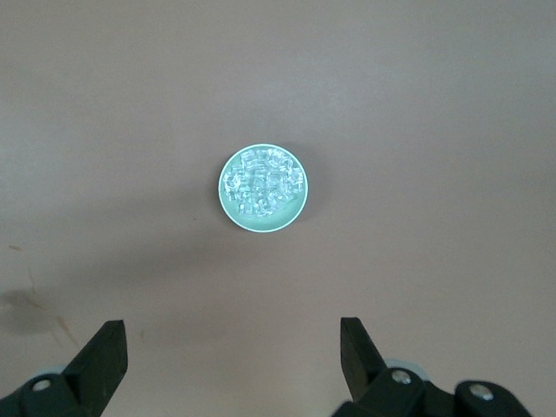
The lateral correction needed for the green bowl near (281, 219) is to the right.
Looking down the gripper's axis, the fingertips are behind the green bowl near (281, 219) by 39.6 cm.
